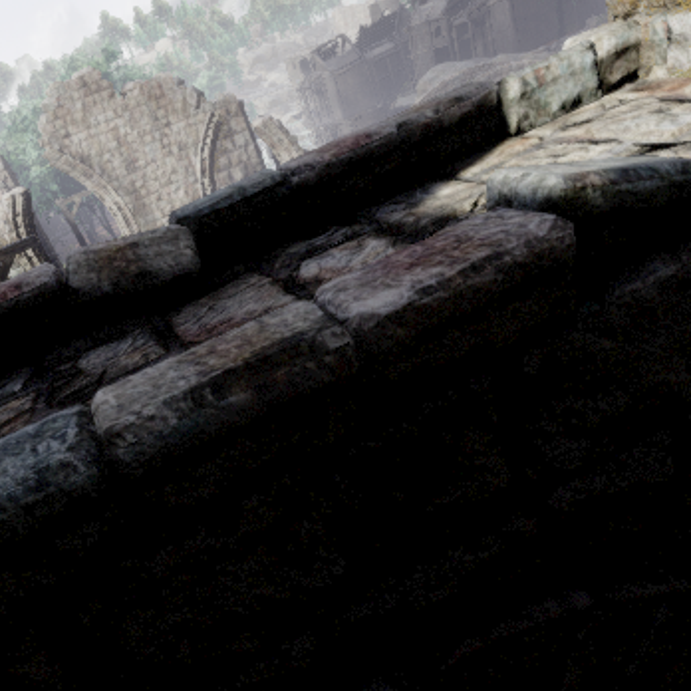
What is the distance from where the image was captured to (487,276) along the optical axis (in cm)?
144

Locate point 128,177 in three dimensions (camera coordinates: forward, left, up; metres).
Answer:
(21.63, 6.93, 5.12)

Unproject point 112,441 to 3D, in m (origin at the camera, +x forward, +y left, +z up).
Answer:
(1.22, 0.45, -0.19)

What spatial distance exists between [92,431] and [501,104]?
2809 mm

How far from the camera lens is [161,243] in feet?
9.41

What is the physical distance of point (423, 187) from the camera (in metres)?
3.14

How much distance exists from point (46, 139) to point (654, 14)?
2052 centimetres

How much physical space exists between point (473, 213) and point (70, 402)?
1.64 m

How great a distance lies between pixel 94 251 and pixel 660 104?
2.59 metres

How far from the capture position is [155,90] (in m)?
21.2

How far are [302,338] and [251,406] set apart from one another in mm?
180

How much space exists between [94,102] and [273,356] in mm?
21953

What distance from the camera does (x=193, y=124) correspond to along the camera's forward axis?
71.7 feet

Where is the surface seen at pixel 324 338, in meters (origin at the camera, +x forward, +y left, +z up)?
(1.34, 0.04, 0.00)

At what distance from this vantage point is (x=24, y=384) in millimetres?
2497

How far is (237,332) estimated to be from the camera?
1.50 metres

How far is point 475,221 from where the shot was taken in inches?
65.0

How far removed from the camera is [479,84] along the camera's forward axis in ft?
11.0
